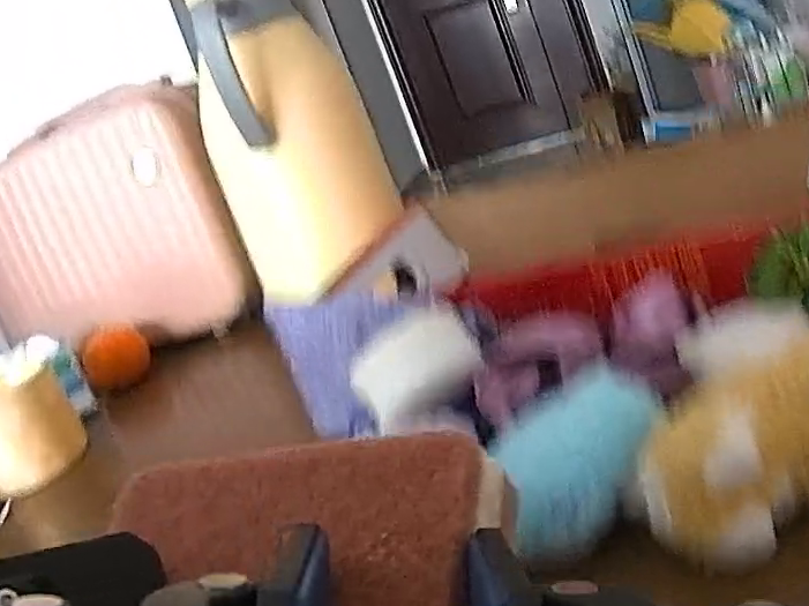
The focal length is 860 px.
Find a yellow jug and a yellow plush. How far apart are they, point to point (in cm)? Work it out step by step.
Yellow jug: at (289, 135), depth ≈ 66.1 cm
Yellow plush: at (783, 427), depth ≈ 27.7 cm
Gap across the image ≈ 29.1 cm
Depth gap = 66.1 - 27.7 = 38.4 cm
Total distance = √(gap across the image² + depth gap²) = √(29.1² + 38.4²) = 48.2 cm
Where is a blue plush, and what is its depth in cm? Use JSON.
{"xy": [564, 453], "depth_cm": 33.1}
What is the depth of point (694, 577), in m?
0.294
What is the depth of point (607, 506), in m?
0.317
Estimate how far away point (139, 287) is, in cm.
79.9
